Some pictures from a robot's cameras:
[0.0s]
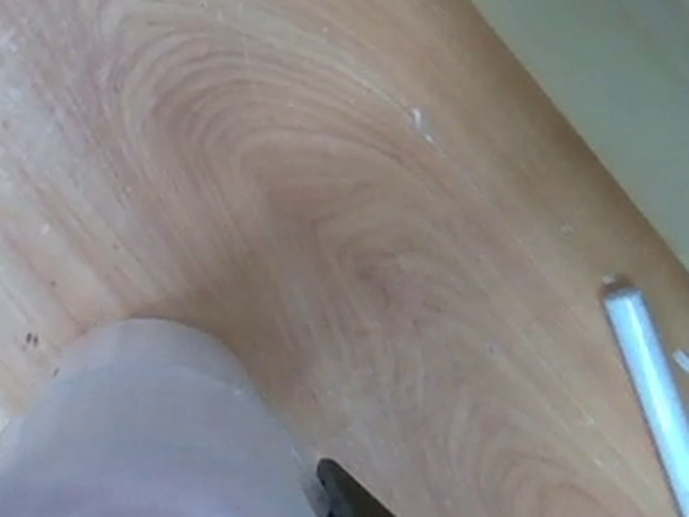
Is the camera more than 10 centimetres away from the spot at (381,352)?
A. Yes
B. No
A
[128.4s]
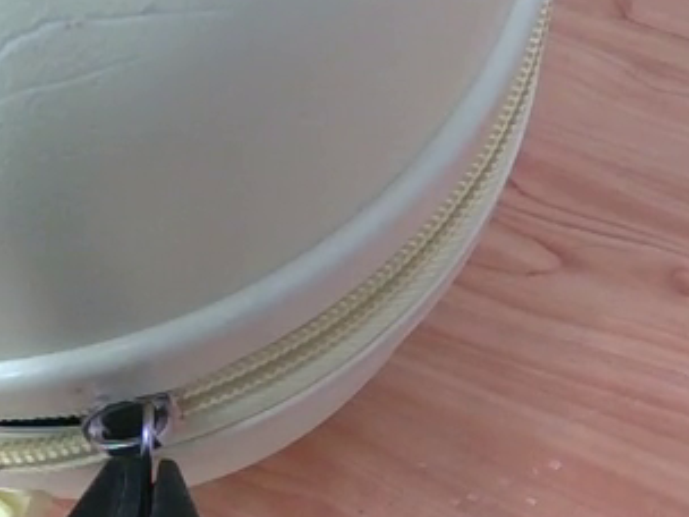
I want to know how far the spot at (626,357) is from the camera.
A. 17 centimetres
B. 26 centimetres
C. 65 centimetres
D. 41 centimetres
B
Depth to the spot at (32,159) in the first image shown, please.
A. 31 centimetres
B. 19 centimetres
B
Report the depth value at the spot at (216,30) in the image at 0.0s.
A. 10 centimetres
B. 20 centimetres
B
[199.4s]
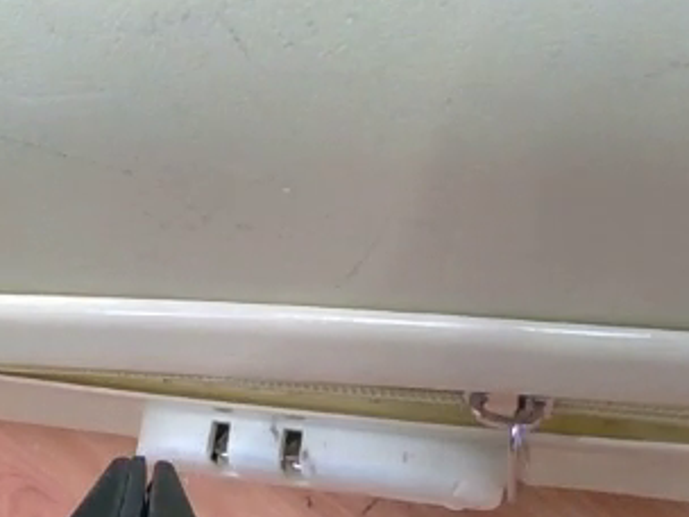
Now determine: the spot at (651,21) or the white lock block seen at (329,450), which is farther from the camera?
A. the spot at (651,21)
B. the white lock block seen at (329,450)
B
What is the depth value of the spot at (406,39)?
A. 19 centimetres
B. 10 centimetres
B
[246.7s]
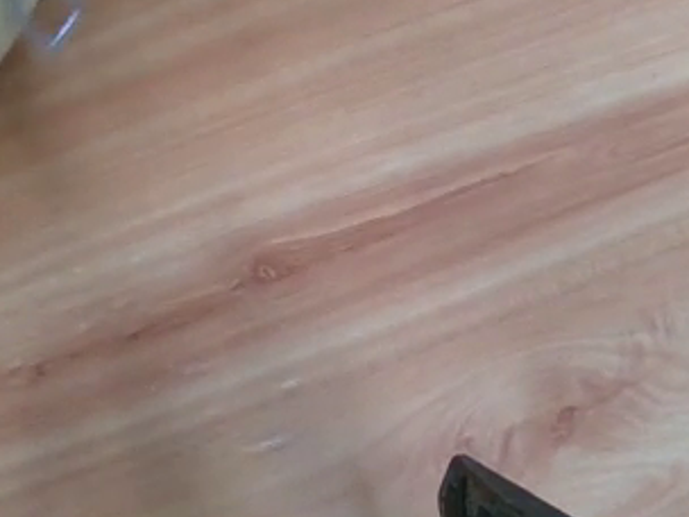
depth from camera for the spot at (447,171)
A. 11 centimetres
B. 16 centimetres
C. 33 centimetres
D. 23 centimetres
D
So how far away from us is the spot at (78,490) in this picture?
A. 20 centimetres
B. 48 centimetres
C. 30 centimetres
A
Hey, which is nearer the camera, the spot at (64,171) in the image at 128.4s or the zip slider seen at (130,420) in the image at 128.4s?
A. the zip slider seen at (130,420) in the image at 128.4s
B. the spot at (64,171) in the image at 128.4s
B
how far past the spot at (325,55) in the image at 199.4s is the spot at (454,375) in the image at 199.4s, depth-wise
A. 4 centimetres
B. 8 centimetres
A
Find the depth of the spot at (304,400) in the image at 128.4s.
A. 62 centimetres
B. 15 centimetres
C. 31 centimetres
B
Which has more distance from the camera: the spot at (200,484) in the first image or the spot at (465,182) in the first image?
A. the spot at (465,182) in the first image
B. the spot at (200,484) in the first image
A
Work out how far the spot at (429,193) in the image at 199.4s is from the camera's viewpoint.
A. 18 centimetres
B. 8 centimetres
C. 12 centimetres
C
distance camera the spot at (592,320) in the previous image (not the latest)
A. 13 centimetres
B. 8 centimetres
A
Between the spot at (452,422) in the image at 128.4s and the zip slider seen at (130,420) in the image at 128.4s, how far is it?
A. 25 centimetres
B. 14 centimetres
B
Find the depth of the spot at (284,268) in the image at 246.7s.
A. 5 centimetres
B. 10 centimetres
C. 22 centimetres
C
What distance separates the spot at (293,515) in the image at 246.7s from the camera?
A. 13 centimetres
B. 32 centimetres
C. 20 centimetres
C
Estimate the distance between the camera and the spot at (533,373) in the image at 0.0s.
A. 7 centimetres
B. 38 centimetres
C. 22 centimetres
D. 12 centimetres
C
